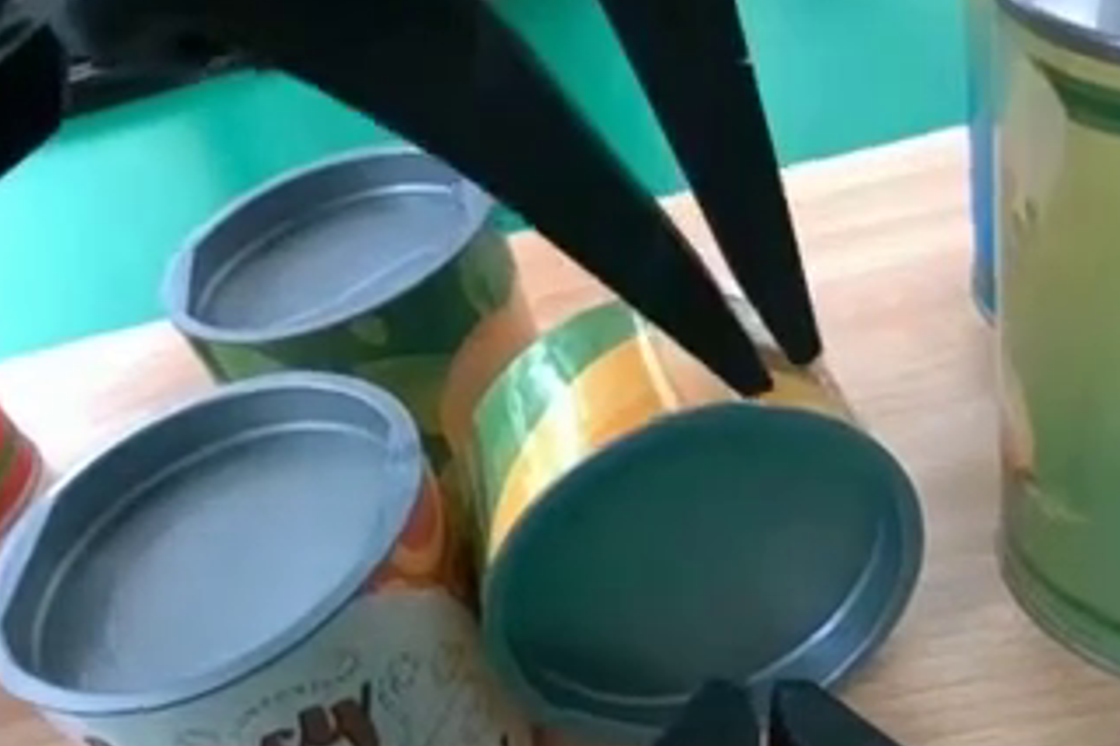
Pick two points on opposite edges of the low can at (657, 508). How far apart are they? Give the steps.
True span ≈ 5.6 cm
Endpoints: (485, 540), (898, 464)
Span in pixels = sqrt((898 - 485)^2 + (540 - 464)^2) = 420 px
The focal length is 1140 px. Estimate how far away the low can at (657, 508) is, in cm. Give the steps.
Depth = focal length * true span / span in pixels = 1140 * 5.6 / 420 = 15.2 cm
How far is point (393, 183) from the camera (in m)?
0.23
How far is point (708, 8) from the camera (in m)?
0.11
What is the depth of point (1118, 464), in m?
0.15
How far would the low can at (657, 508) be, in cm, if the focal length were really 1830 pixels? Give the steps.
Depth = focal length * true span / span in pixels = 1830 * 5.6 / 420 = 24.4 cm
